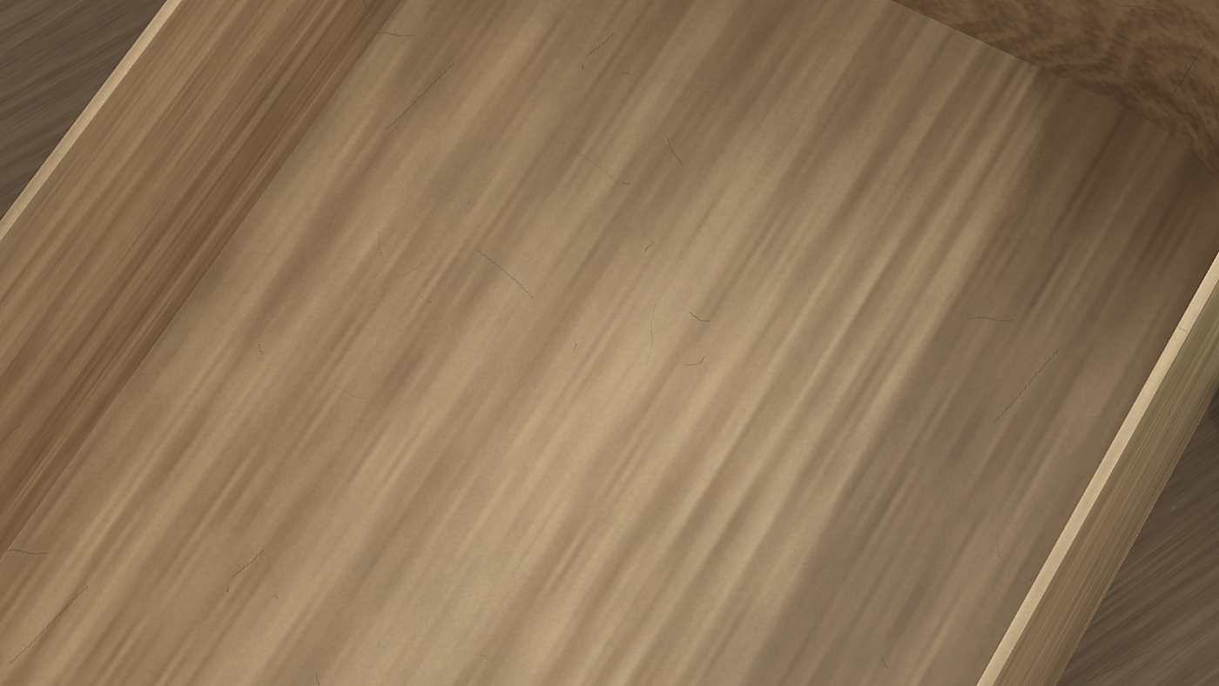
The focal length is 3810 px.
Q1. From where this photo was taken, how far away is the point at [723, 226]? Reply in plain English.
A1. Along the camera's viewing axis, the point at [723, 226] is 71.0 cm out.

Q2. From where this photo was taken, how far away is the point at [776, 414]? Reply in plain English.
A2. Along the camera's viewing axis, the point at [776, 414] is 69.0 cm out.

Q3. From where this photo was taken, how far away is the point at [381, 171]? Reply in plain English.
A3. Along the camera's viewing axis, the point at [381, 171] is 71.5 cm out.

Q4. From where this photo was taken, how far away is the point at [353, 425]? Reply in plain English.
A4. Along the camera's viewing axis, the point at [353, 425] is 68.8 cm out.

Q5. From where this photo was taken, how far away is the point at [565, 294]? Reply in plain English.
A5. Along the camera's viewing axis, the point at [565, 294] is 70.2 cm out.

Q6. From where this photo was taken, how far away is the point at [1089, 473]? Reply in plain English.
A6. Along the camera's viewing axis, the point at [1089, 473] is 68.6 cm out.

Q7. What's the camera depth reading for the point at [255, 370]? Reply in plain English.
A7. The point at [255, 370] sits 69.3 cm from the camera.

